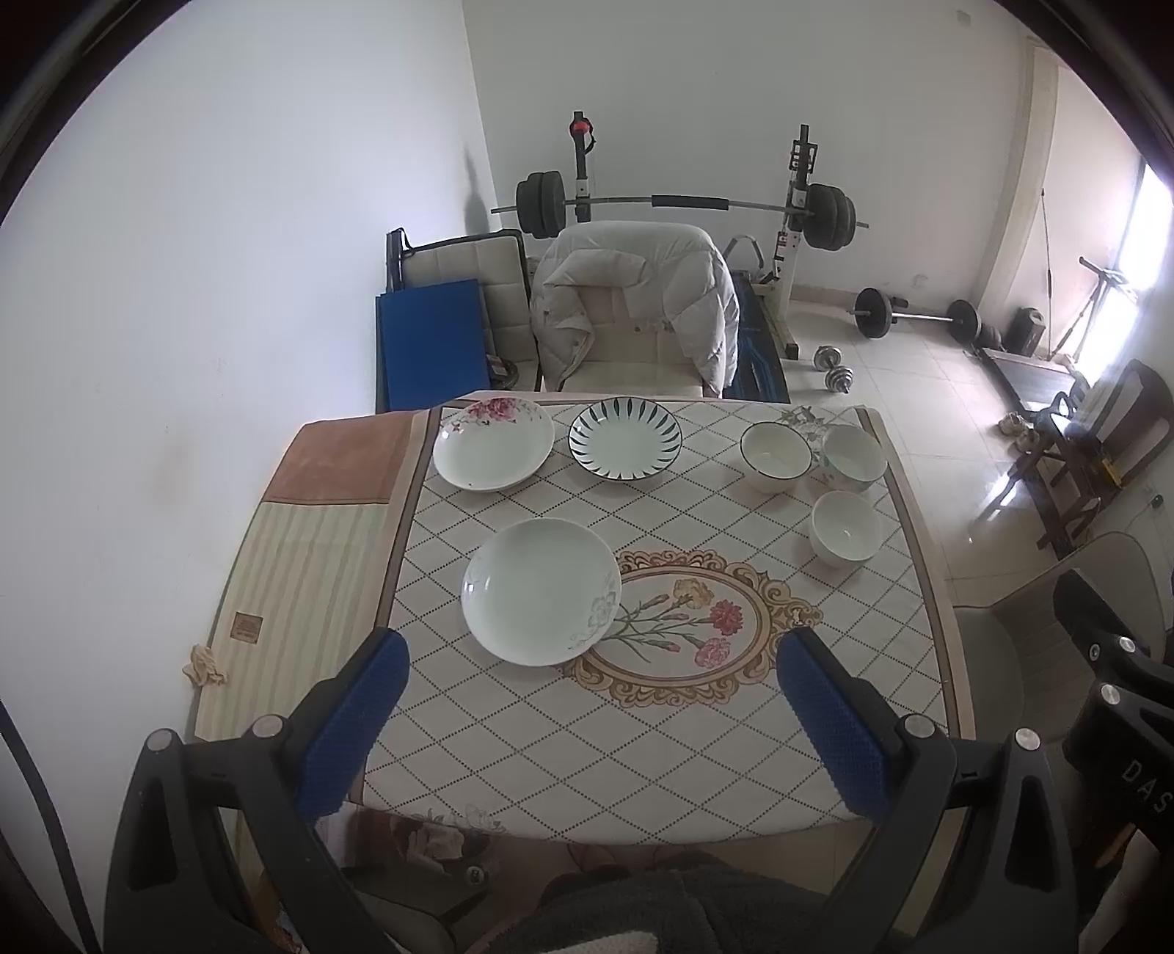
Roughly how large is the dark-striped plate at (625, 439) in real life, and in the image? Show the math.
Real size ≈ 18.4 cm
Edges: (569, 438), (682, 438)
Size in the image = 682 − 569 = 113 px
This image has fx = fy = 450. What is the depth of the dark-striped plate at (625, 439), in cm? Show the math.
Distance = focal length × real size ÷ size in the image = 450 × 18.4 ÷ 113 = 73.3 cm
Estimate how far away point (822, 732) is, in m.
0.087
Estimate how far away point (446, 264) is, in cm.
112.8
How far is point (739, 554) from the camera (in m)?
0.596
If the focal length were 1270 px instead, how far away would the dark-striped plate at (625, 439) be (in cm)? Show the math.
Distance = focal length × real size ÷ size in the image = 1270 × 18.4 ÷ 113 = 206.8 cm
